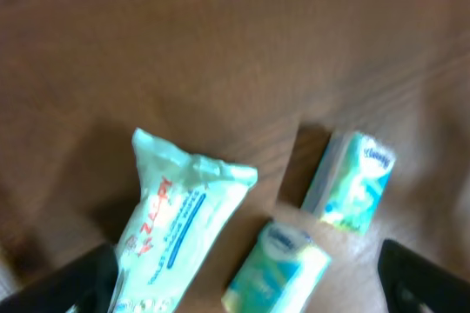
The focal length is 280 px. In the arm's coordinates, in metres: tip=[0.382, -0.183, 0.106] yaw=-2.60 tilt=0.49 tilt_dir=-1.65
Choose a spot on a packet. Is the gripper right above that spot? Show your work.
Packet: at (195, 187)
Going straight down, the gripper lands at: (210, 205)
Error right in the image ≈ -0.009 m
Error up in the image ≈ 0.012 m
Image right, in the arm's axes = (cos(yaw), sin(yaw)) = (cos(-2.60), sin(-2.60)) = (-0.857, -0.516)
Image up, in the arm's axes = (-sin(yaw), cos(yaw)) = (0.516, -0.857)
Move = error right · image right + error up · image up = -0.009 · (-0.857, -0.516) + 0.012 · (0.516, -0.857) = (0.014, -0.006) m
New position = tip + move = (0.382, -0.183) + (0.014, -0.006) = (0.396, -0.189) m
Distance to move = √(0.014² + (-0.006)²) = 0.015 m
Lined up (within 0.02 m)? 0.015 < 0.02, so yes
